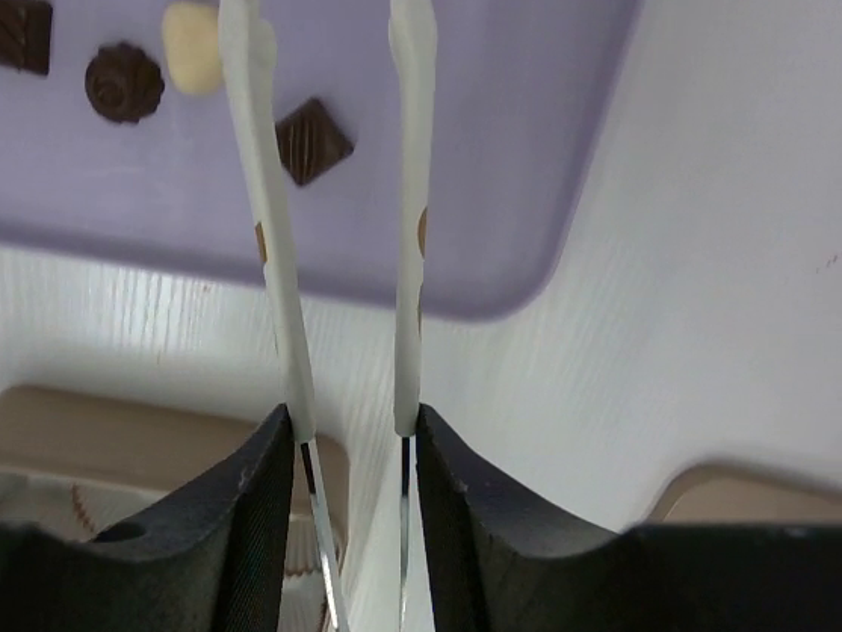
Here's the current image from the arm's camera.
Locate a purple tray with one point. (529,198)
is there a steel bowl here No
